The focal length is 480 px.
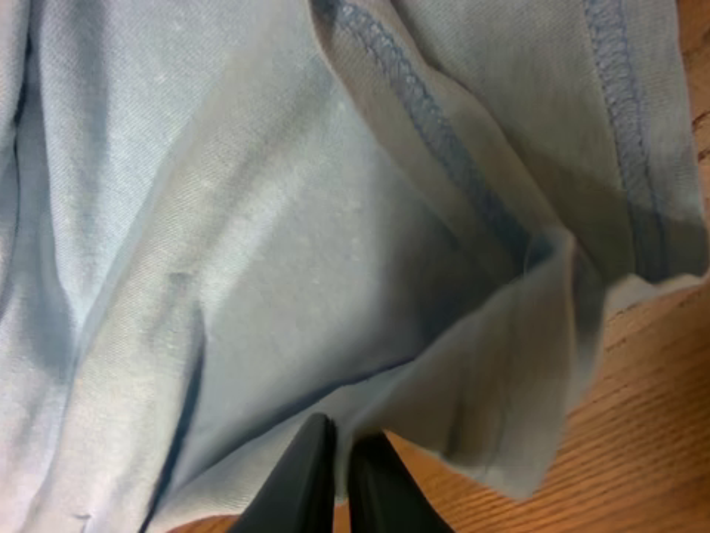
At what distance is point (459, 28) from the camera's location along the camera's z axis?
0.107 metres

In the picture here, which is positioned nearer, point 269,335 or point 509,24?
point 509,24

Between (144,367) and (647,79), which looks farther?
(144,367)

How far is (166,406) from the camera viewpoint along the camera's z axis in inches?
7.49

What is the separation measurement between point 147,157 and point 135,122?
0.011 meters

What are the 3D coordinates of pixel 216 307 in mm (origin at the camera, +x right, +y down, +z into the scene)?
(-48, 14, 166)

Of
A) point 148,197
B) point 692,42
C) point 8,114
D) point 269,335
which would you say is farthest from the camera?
point 269,335

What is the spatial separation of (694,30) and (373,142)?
0.070 meters

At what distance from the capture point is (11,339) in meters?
0.161

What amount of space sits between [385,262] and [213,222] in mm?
53

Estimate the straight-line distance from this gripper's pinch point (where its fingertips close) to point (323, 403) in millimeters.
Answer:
85

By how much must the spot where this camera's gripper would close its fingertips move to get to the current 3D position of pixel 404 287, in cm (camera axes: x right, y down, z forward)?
(1.8, -2.8, 5.2)

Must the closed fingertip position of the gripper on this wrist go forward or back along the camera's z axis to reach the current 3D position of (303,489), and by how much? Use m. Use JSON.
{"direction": "back", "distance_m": 0.032}

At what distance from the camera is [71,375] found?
19.0cm

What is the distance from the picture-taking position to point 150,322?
163 mm

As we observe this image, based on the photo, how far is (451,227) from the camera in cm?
13.3

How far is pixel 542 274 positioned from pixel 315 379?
8.9 centimetres

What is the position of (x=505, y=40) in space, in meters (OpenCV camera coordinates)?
(0.033, -0.050, 0.106)

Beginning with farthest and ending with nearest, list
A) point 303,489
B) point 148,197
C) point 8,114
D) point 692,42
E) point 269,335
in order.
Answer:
point 269,335, point 148,197, point 8,114, point 692,42, point 303,489

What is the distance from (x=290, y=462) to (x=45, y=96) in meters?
0.121

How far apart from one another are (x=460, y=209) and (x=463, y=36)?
42 millimetres

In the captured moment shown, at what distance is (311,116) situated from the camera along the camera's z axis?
12.2 centimetres

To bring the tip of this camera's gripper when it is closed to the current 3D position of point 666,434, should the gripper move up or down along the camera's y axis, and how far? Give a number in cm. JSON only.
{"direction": "down", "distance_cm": 1.9}

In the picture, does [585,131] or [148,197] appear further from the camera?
[148,197]

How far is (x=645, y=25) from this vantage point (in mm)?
99

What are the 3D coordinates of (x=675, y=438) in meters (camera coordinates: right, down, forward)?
(0.101, 0.055, 0.154)

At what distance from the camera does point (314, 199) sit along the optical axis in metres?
0.137
